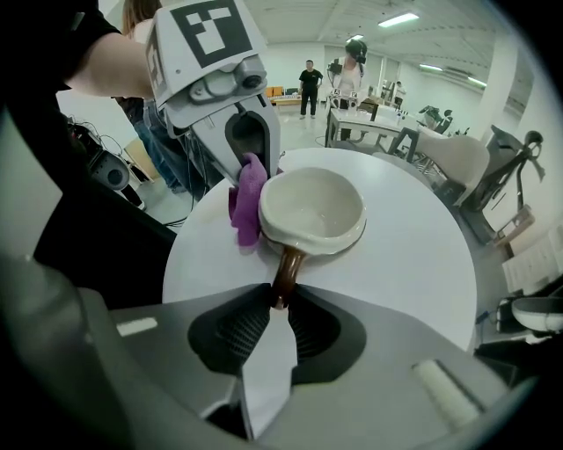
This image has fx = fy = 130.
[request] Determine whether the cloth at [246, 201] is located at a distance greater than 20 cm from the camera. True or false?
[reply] false
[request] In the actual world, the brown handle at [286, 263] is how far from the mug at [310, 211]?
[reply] 7.1 cm
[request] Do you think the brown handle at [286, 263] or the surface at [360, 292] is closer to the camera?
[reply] the brown handle at [286, 263]
